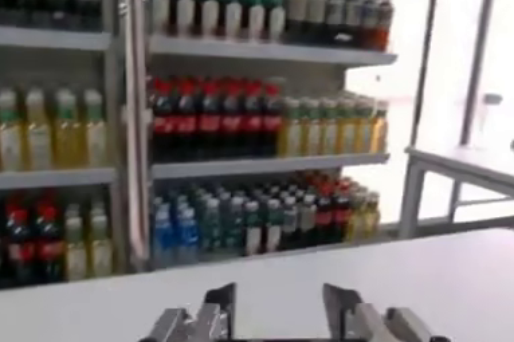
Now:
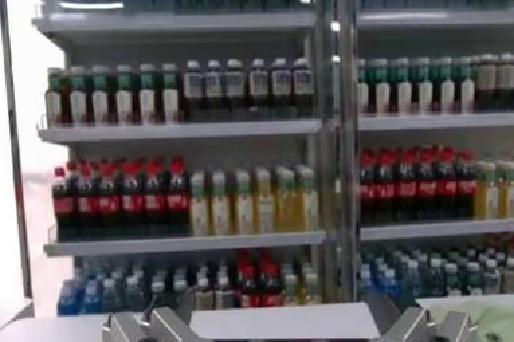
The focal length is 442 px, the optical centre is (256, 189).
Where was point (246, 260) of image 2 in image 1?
[19, 203]
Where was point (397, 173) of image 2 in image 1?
[200, 105]
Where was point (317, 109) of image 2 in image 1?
[105, 21]
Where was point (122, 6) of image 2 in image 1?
out of view
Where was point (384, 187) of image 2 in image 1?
[184, 119]
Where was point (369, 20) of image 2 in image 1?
out of view
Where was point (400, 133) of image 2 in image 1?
[204, 60]
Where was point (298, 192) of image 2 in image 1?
[82, 122]
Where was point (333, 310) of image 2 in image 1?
[40, 293]
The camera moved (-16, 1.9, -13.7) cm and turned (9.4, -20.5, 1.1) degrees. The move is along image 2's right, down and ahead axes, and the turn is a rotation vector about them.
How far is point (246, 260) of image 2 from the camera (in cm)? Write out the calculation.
Same point in image 1: (19, 203)
Lens distortion: small
Without the rotation = (19, 203) rotated by (-9.4, 20.5, -1.1) degrees = (195, 274)
Disparity in x = 195 - 246 = -51 px
Pixels from centre = 195 - 256 = -61 px
Depth = (focal length × move right - pixels from centre × move ahead) / disparity = (442 × (-16) - (-61) × (-13.7)) / (-51) = (-7072 - 835.7) / (-51) = -7907.7 / (-51) = 155.1 cm
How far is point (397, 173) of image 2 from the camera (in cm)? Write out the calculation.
Same point in image 1: (200, 105)
Lens distortion: small
Without the rotation = (200, 105) rotated by (-9.4, 20.5, -1.1) degrees = (359, 178)
Disparity in x = 359 - 397 = -38 px
Pixels from centre = 359 - 256 = 103 px
Depth = (focal length × move right - pixels from centre × move ahead) / disparity = (442 × (-16) - 103 × (-13.7)) / (-38) = (-7072 - (-1411.1)) / (-38) = -5660.9 / (-38) = 149.0 cm
